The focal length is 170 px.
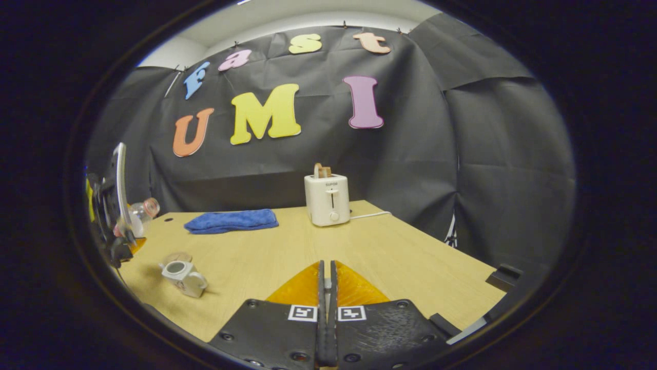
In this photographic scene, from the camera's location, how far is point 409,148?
626 millimetres

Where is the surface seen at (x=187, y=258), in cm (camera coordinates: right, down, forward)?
(-31.5, 15.1, 26.8)

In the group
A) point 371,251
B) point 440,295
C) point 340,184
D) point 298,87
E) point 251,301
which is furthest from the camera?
point 298,87

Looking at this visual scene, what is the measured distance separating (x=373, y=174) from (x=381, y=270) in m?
0.528

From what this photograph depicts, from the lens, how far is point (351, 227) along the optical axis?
18.68 inches

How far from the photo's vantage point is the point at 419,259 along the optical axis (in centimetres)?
26.8

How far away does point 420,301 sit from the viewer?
157mm

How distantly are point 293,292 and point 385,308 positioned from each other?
0.057 meters

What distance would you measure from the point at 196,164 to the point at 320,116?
655mm

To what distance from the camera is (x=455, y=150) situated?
0.574 metres

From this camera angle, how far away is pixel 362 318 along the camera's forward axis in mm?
60

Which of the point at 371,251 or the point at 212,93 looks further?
the point at 212,93

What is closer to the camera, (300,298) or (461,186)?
(300,298)

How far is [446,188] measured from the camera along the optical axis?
2.057 ft

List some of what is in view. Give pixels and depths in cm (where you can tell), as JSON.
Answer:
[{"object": "white toaster", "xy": [326, 199], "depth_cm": 47.6}, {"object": "bottle", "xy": [139, 215]}, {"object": "wooden table", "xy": [400, 257], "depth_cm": 28.8}, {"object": "blue towel", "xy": [231, 221], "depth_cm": 49.6}, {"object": "teapot", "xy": [182, 277]}]

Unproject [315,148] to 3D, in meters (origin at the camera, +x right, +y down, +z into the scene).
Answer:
(-0.037, -0.239, 0.656)

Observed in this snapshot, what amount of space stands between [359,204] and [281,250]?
17.29 inches

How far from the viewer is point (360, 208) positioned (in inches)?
25.79
